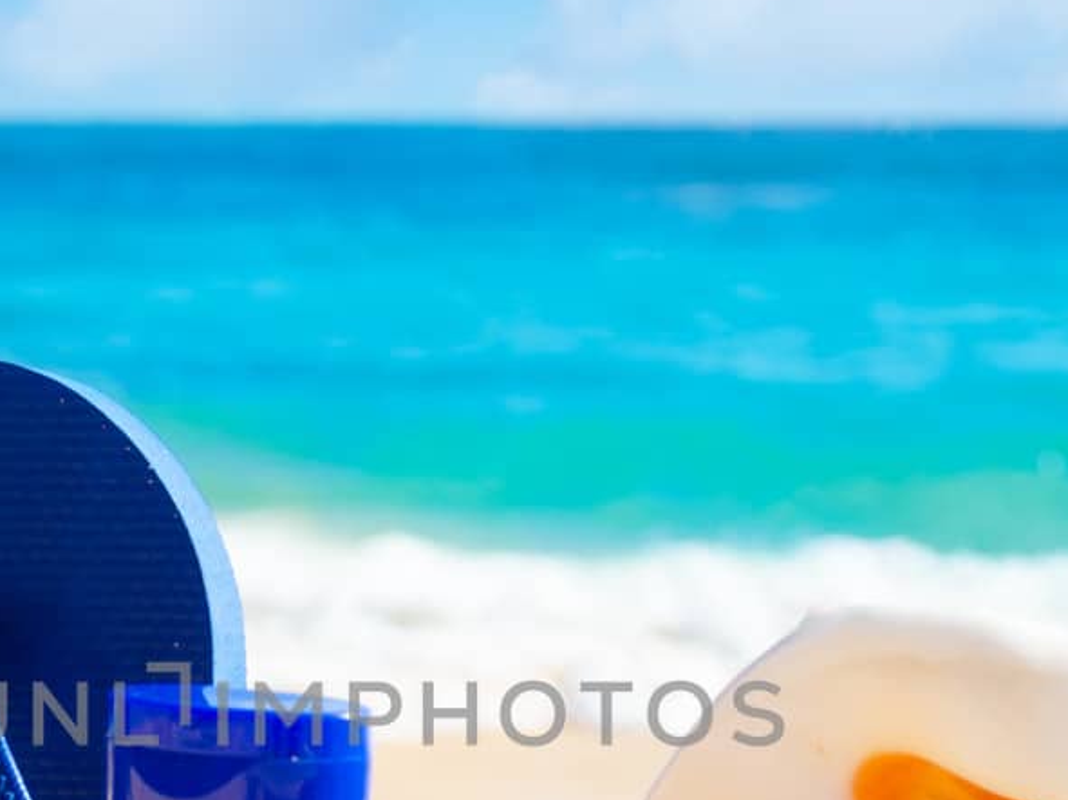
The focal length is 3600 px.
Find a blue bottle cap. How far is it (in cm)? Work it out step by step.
Location: (239, 764)
Opposite edges: (111, 746), (369, 779)
Size in the image = sqrt((369 - 111)^2 + (779 - 746)^2) = 260 px
Actual size ≈ 5.1 cm
Depth = focal length * actual size / size in the image = 3600 * 5.1 / 260 = 70.6 cm
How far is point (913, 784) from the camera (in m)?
0.740
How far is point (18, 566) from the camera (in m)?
0.807
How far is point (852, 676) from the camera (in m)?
0.714
